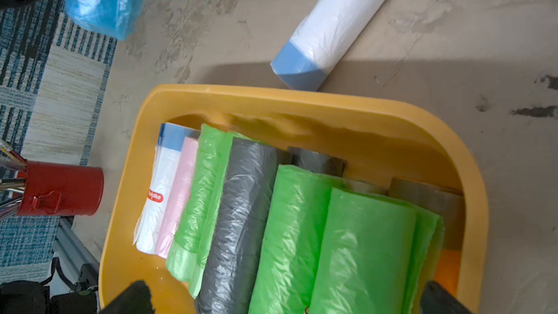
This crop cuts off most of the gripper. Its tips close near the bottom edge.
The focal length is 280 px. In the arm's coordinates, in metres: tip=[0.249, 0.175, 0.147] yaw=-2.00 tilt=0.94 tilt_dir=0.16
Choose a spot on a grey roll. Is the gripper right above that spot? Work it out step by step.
Grey roll: at (254, 159)
Spot straight below the gripper: (347, 278)
Error right in the picture ≈ -0.065 m
Error up in the picture ≈ 0.063 m
Picture right, in the arm's axes = (cos(yaw), sin(yaw)) = (cos(-2.00), sin(-2.00)) = (-0.416, -0.909)
Picture up, in the arm's axes = (-sin(yaw), cos(yaw)) = (0.909, -0.416)
Move = error right × picture right + error up × picture up = -0.065 × (-0.416, -0.909) + 0.063 × (0.909, -0.416) = (0.084, 0.033) m
New position = tip + move = (0.249, 0.175) + (0.084, 0.033) = (0.333, 0.208) m
Length of the move = √(0.084² + 0.033²) = 0.090 m
Lined up (within 0.02 m)? 0.090 ≥ 0.02, so no
